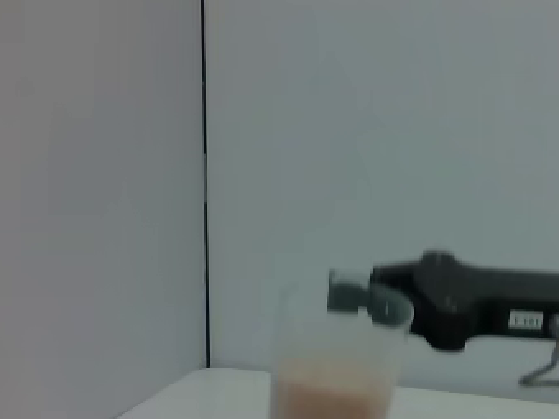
Camera-to-point at [438, 225] range?
a: 4 in
b: 16 in
c: 34 in
d: 8 in
Answer: c
How far is the point at [454, 87] from where the picture was taken?
a: 54 in
b: 33 in
Answer: b
Guess how far the point at [224, 30] is from the lens.
a: 135 in
b: 69 in
c: 36 in
Answer: c
I need the actual distance from the point at [158, 281] to the point at [130, 173], not the on-screen one.
a: 4 in
b: 1 in
c: 9 in
d: 2 in
Answer: a
